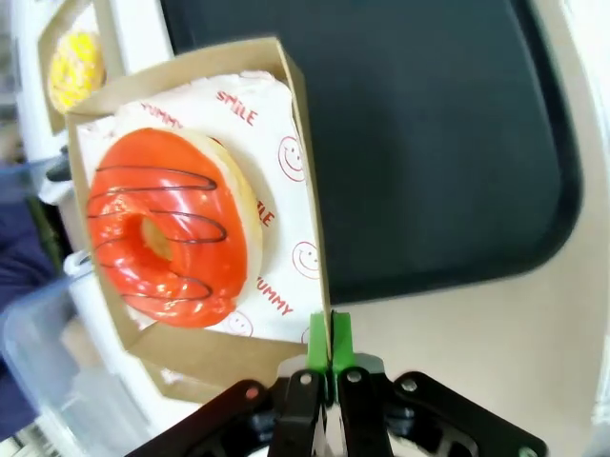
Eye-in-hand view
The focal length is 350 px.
Prompt: Give me the depth of the spot at 344,396. No need to be exact.
Response: 9cm.

Prompt: Kindly provide the distance between the spot at 207,151 and the spot at 344,396. No need to be exact.
Response: 9cm.

Prompt: Need depth of the spot at 331,340 from the camera. No need to be exact.
Response: 12cm.

